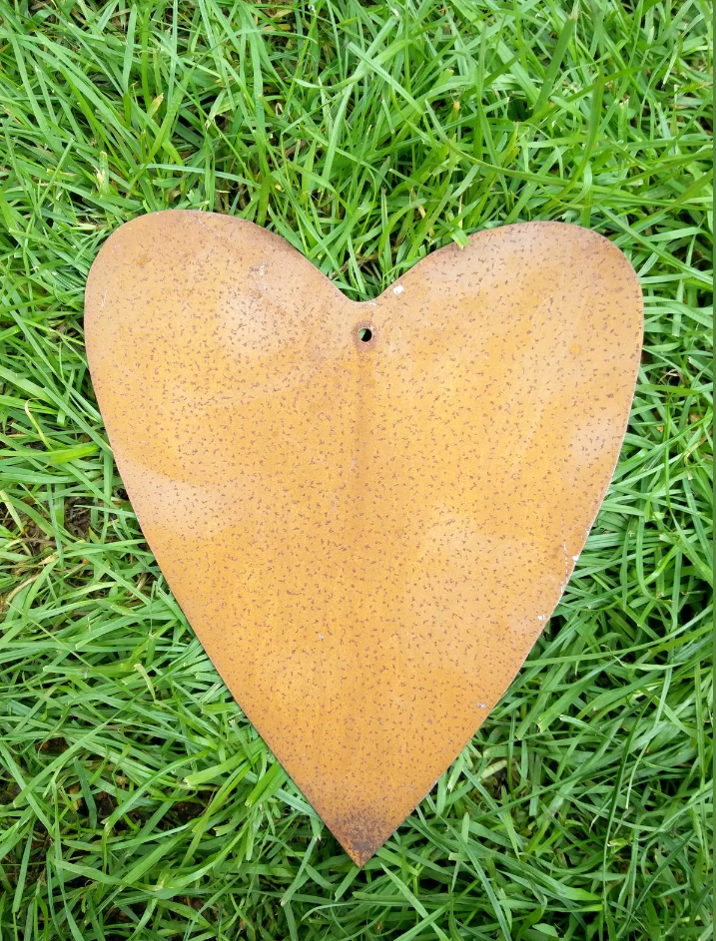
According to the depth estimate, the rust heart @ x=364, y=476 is 496 millimetres from the camera.
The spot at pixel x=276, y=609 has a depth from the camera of 498 millimetres.
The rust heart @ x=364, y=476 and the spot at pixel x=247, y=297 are 98 millimetres apart.
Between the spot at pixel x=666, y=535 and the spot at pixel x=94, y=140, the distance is 344 millimetres.
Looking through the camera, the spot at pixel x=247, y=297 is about 501 millimetres away.
